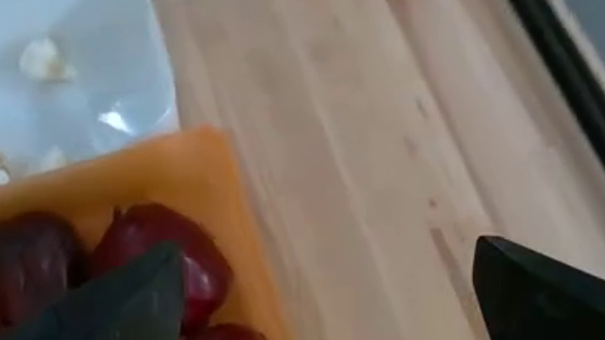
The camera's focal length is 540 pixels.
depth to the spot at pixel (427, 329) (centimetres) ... 34.9
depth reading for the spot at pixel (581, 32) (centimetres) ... 42.8
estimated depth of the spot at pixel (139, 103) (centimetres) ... 39.2
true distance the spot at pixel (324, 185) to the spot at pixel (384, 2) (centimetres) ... 16.8
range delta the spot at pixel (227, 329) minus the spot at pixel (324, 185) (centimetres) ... -8.8
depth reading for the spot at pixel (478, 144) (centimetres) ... 39.7
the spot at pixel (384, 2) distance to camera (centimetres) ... 44.1
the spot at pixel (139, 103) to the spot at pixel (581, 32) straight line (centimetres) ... 34.8
